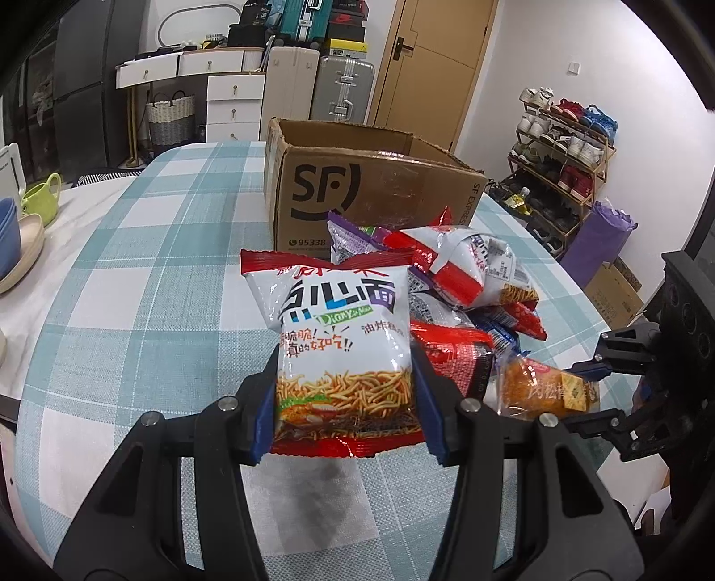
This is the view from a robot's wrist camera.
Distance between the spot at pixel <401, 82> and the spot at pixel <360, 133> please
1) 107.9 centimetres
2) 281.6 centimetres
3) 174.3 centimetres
2)
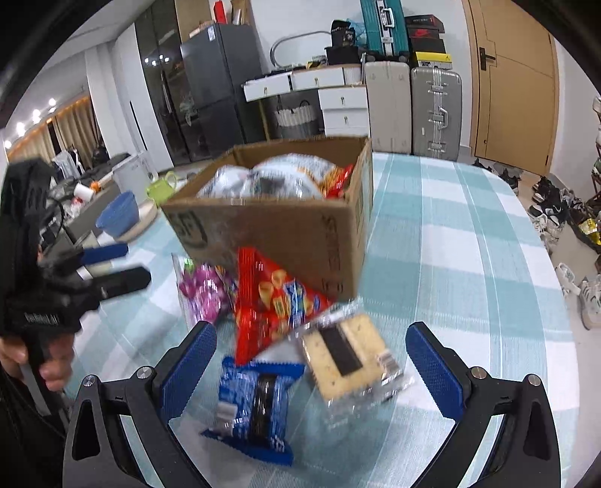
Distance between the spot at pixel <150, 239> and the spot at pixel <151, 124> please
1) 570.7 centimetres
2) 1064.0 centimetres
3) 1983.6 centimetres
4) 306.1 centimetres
4)
